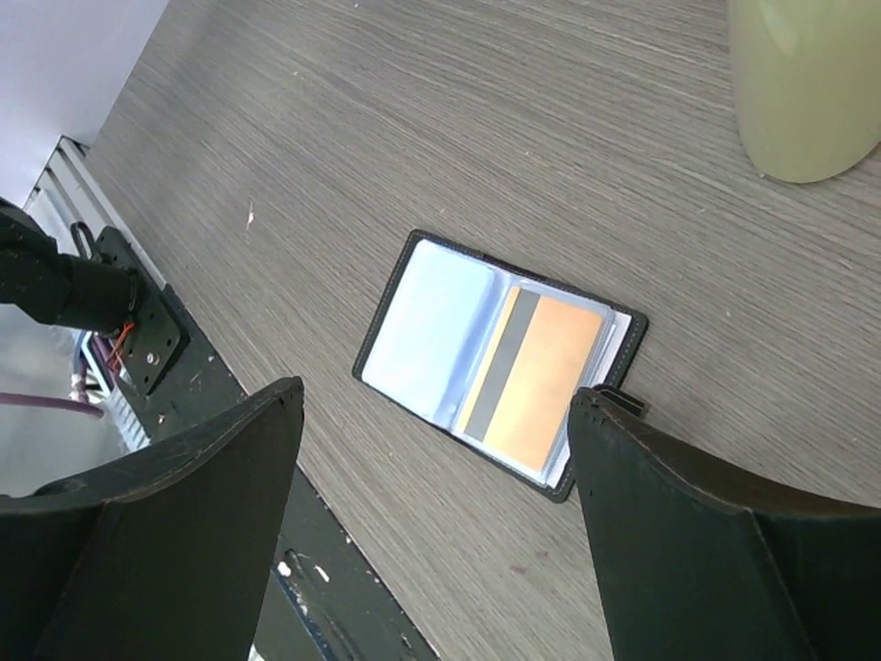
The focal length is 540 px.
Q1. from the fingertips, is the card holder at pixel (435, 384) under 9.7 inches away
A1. Yep

